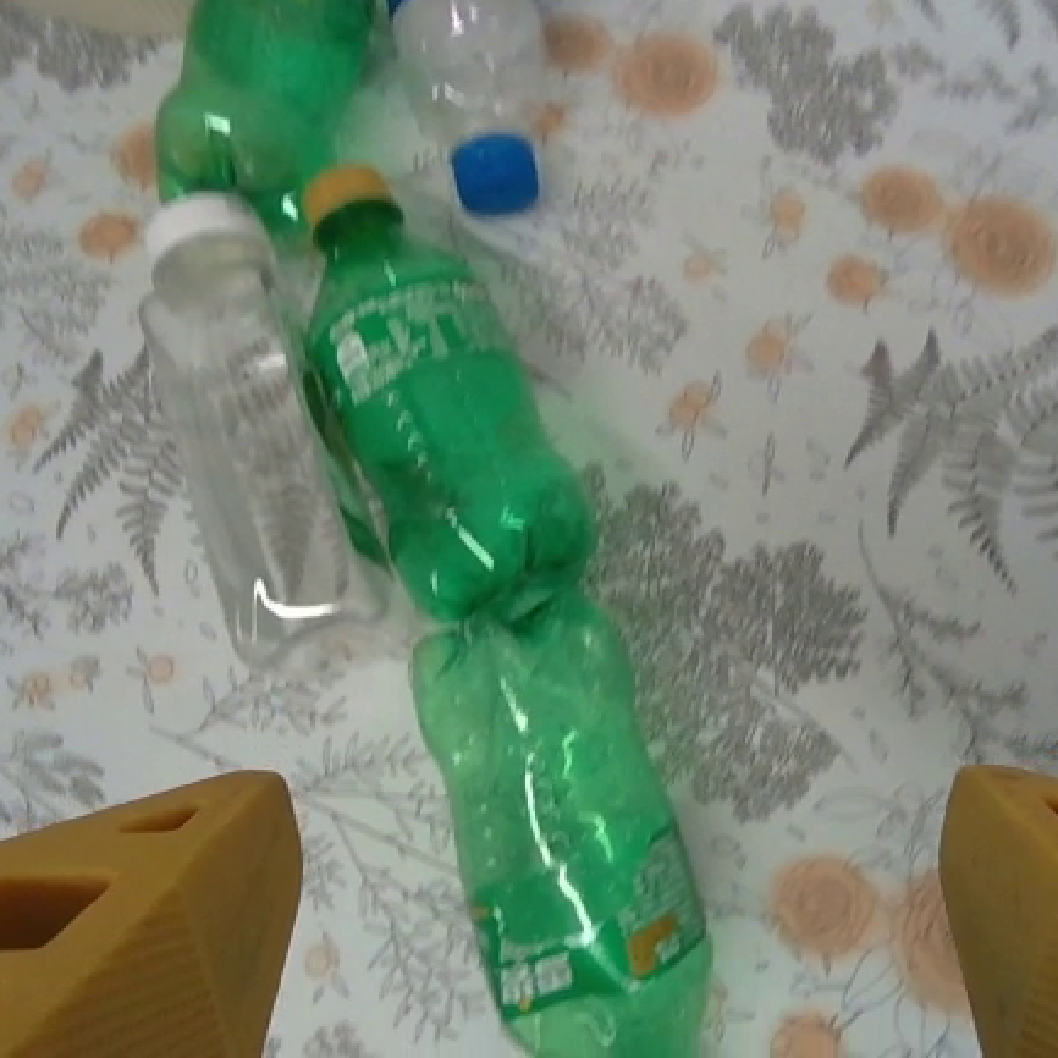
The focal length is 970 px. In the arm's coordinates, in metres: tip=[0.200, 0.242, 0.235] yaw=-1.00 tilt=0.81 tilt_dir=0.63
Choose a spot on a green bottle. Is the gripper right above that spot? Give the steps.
Green bottle: at (590, 917)
Where the gripper would land: (662, 822)
Error right in the picture: about -0.018 m
Error up in the picture: about -0.023 m
Picture right, in the arm's axes = (cos(yaw), sin(yaw)) = (cos(-1.00), sin(-1.00)) = (0.540, -0.841)
Picture up, in the arm's axes = (-sin(yaw), cos(yaw)) = (0.841, 0.540)
Move = error right * picture right + error up * picture up = -0.018 * (0.540, -0.841) + (-0.023) * (0.841, 0.540) = (-0.029, 0.003) m
New position = tip + move = (0.200, 0.242) + (-0.029, 0.003) = (0.171, 0.245) m
Length of the move = sqrt((-0.029)^2 + 0.003^2) = 0.029 m
Lined up (within 0.02 m)? 0.029 >= 0.02, so no
